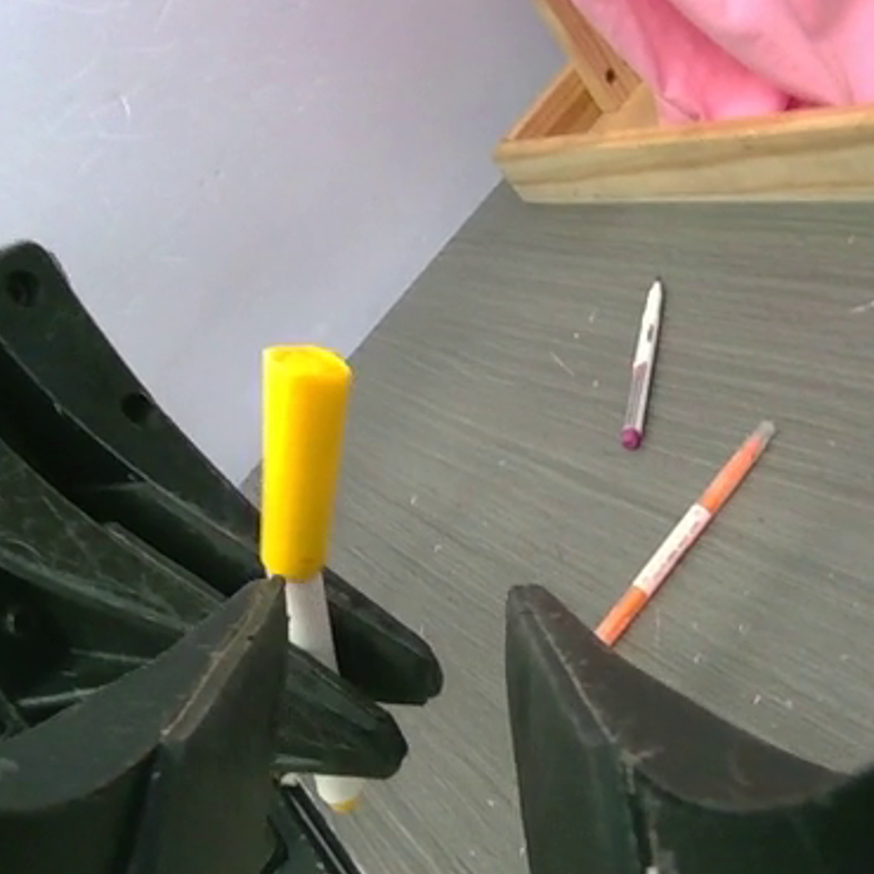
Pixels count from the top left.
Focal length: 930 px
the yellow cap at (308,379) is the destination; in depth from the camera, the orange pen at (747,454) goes closer
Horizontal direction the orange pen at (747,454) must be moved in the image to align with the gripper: left.
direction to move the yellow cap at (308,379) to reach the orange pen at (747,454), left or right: right
